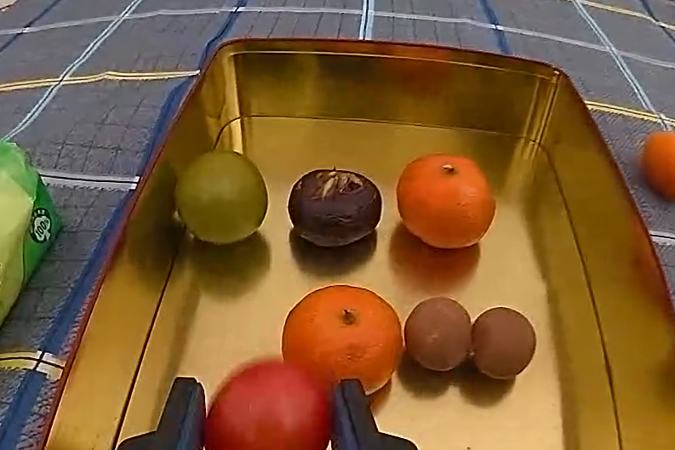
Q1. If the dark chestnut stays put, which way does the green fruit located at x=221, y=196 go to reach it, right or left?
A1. right

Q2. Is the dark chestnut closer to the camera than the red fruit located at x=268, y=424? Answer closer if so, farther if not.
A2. farther

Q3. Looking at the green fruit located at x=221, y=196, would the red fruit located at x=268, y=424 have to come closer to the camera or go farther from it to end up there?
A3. farther

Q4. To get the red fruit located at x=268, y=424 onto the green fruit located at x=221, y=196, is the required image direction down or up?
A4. up

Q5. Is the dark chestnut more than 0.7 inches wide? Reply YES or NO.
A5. YES

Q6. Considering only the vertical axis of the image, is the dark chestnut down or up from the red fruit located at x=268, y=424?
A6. up

